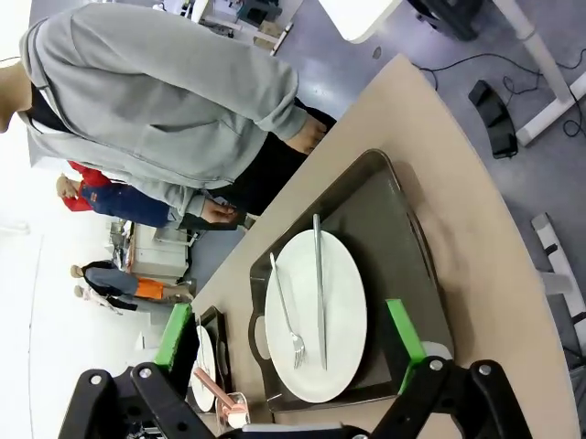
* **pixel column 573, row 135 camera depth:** 79.9 cm
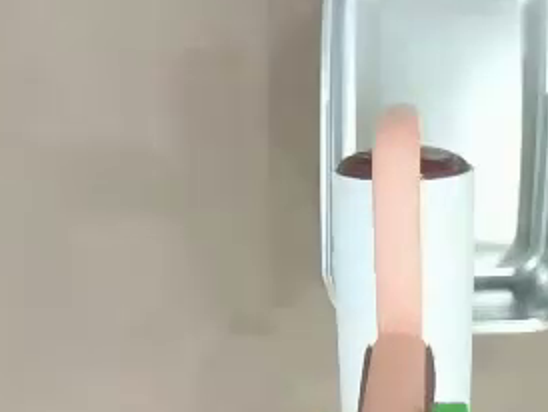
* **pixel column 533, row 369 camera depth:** 37.6 cm
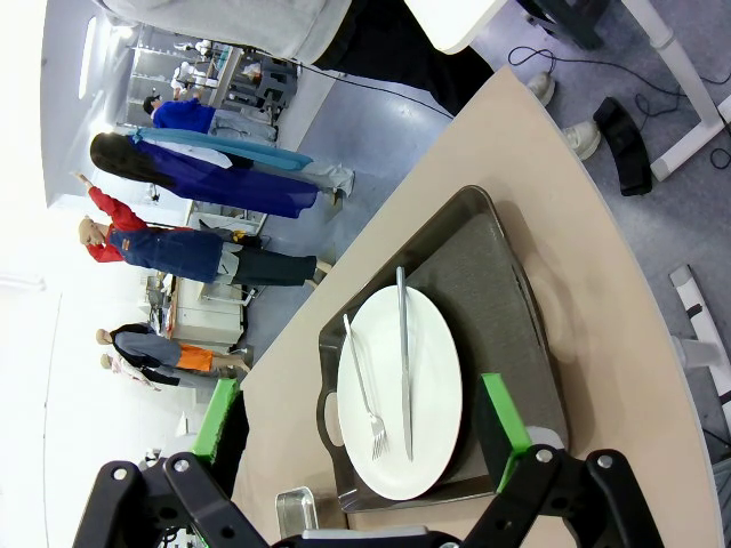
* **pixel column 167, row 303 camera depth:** 440.9 cm
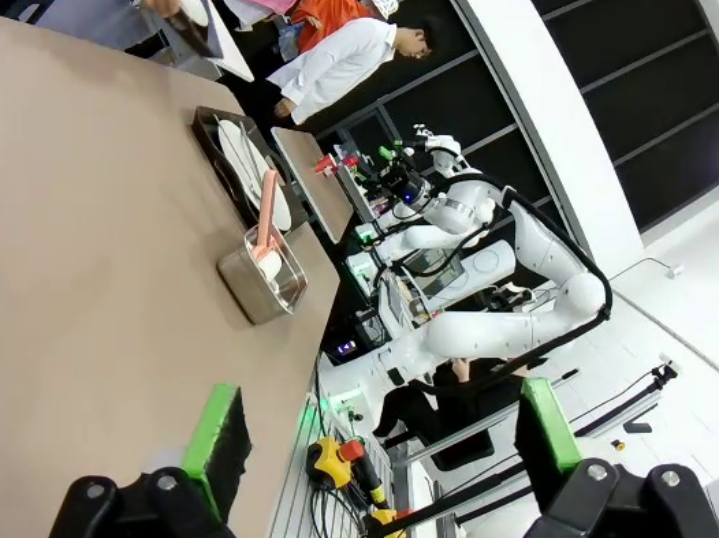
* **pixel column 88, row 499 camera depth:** 8.7 cm
